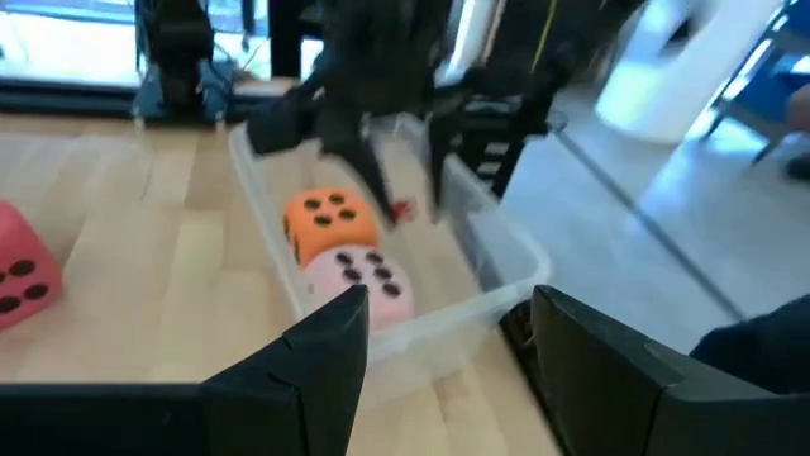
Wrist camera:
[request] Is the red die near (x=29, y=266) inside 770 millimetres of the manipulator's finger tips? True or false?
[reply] true
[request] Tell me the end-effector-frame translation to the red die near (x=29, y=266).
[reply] 338 millimetres to the left, 91 millimetres down, 221 millimetres forward
